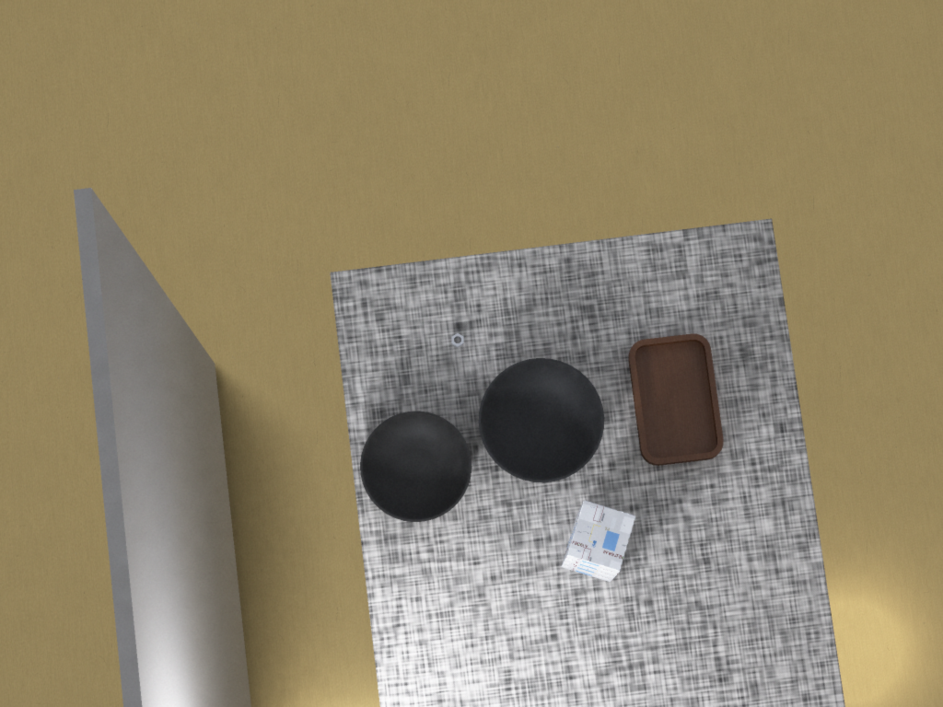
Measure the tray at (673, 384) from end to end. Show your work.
True size ≈ 17.2 cm
Opposite edges: (667, 337), (684, 462)
Size in pixels = √((684 − 667)² + (462 − 337)²) = 126 px
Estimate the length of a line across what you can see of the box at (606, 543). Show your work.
True size ≈ 7.1 cm
Opposite edges: (571, 533), (625, 549)
Size in pixels = √((625 − 571)² + (549 − 533)²) = 56 px
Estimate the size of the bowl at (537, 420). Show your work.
True size ≈ 16.6 cm
Opposite edges: (479, 420), (603, 420)
Size in pixels = 603 − 479 = 124 px
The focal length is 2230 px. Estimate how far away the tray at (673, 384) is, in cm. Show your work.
Distance = focal length × true size / size in pixels = 2230 × 17.2 / 126 = 304.4 cm
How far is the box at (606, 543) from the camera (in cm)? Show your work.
Distance = focal length × true size / size in pixels = 2230 × 7.1 / 56 = 282.7 cm
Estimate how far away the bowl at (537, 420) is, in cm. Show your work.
Distance = focal length × true size / size in pixels = 2230 × 16.6 / 124 = 298.5 cm
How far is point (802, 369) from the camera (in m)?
3.684
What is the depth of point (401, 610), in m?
2.968
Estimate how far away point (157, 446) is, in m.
2.797
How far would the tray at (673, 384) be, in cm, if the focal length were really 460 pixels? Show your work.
Distance = focal length × true size / size in pixels = 460 × 17.2 / 126 = 62.8 cm
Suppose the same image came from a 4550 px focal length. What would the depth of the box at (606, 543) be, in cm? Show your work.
Distance = focal length × true size / size in pixels = 4550 × 7.1 / 56 = 576.9 cm
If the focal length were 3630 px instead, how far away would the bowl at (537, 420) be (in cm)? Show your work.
Distance = focal length × true size / size in pixels = 3630 × 16.6 / 124 = 486.0 cm
